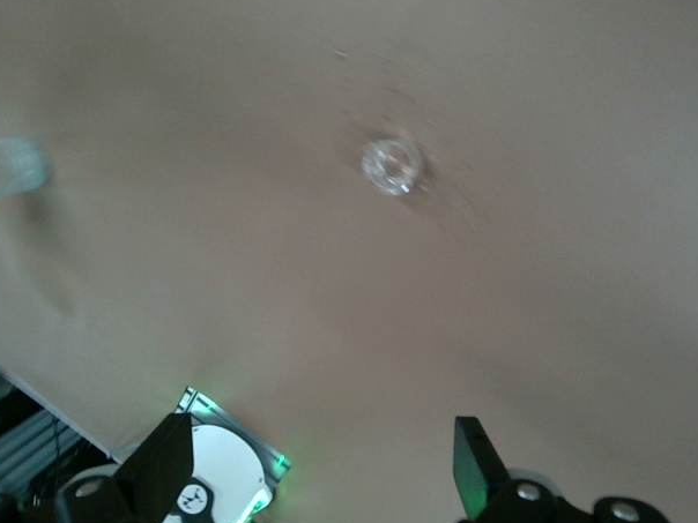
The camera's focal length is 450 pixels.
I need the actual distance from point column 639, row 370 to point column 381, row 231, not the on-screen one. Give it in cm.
Roughly 30.8 cm.

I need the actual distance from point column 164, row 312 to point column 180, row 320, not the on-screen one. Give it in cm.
Roughly 2.8 cm.

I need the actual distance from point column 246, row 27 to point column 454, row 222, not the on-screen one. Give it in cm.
Roughly 30.2 cm.

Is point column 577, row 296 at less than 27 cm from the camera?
No.

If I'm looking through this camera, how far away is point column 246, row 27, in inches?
Maybe 18.6 in.

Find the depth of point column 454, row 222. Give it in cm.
Somewhere near 47.0 cm.

